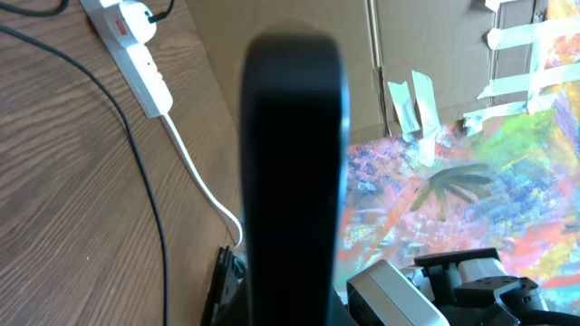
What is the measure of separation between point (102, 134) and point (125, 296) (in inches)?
7.27

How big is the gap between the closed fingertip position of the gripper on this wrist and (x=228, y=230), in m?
0.580

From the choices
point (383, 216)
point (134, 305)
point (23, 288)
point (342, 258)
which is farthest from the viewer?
point (342, 258)

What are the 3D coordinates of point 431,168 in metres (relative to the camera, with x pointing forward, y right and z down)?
(1.001, 0.481, 0.019)

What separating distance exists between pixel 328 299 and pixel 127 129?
15.58 inches

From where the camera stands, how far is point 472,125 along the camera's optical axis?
91.3 centimetres

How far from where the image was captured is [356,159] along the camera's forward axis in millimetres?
975

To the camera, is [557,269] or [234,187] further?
[557,269]

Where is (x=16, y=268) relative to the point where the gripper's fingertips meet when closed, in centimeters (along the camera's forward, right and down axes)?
(12.8, -20.8, 4.7)

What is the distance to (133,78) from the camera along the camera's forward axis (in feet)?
1.319

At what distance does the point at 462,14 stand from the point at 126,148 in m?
0.830

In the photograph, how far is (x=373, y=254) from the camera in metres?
1.222

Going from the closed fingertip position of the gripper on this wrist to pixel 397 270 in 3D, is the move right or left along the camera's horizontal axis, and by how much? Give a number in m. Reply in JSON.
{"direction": "right", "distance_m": 0.052}

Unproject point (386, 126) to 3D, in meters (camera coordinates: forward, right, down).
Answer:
(0.908, 0.295, -0.114)

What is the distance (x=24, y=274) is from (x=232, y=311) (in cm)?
25.3

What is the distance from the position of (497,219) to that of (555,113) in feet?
1.426

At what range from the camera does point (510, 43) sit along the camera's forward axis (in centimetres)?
78.6

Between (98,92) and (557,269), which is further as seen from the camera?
(557,269)

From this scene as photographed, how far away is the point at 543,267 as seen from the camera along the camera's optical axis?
1.268 meters

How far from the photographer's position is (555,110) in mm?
895

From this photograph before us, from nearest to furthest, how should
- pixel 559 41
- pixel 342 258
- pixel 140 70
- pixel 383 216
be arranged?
pixel 140 70
pixel 559 41
pixel 383 216
pixel 342 258

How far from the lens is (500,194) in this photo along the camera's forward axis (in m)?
1.063

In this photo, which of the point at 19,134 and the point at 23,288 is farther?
the point at 19,134

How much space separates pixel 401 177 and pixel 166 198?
2.658 ft

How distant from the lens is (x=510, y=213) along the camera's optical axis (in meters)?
1.111

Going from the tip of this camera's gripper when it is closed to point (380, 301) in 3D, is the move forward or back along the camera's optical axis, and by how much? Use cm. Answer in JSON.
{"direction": "forward", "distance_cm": 3.4}

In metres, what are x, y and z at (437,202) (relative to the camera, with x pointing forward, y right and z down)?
(1.081, 0.540, 0.144)
